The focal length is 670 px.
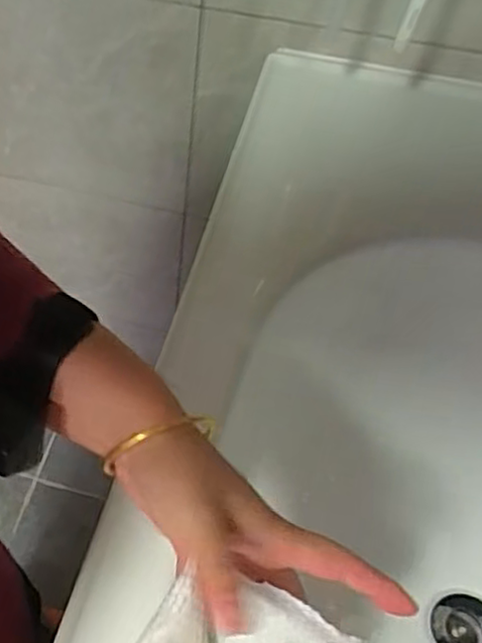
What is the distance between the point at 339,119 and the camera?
0.773 meters

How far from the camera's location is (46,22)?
2.469 ft

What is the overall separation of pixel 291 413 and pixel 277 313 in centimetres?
10.5

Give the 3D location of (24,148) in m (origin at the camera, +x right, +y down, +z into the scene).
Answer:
(-0.313, -0.246, 0.932)

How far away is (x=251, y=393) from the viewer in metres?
0.660

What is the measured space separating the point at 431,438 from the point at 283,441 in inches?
5.24

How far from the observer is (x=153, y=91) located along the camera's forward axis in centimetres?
81.5

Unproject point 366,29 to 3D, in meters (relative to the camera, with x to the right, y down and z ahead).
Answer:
(0.116, -0.288, 0.719)

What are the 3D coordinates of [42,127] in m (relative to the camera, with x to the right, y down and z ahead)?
(-0.274, -0.262, 0.894)

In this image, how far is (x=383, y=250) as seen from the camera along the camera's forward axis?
0.616m

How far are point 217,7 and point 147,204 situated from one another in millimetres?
305

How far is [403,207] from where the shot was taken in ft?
2.609

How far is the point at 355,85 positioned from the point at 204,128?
18.7 cm

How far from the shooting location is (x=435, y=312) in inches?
24.89

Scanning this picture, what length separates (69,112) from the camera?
860 millimetres

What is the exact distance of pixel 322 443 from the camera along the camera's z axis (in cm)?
66.7
